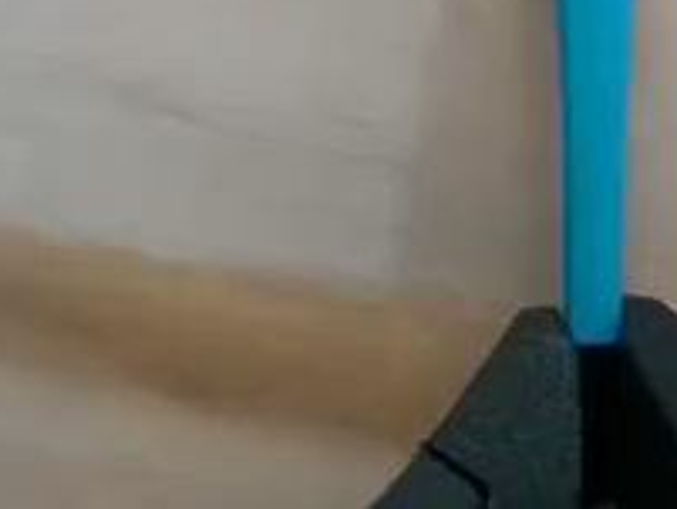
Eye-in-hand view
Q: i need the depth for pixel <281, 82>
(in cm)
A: 10.6 cm
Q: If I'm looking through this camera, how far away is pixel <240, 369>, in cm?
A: 11.1 cm
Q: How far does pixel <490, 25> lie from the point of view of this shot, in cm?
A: 10.5 cm
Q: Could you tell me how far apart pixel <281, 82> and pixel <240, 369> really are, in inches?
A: 1.1 in
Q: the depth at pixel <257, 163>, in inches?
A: 4.2 in
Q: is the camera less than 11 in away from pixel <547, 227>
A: yes
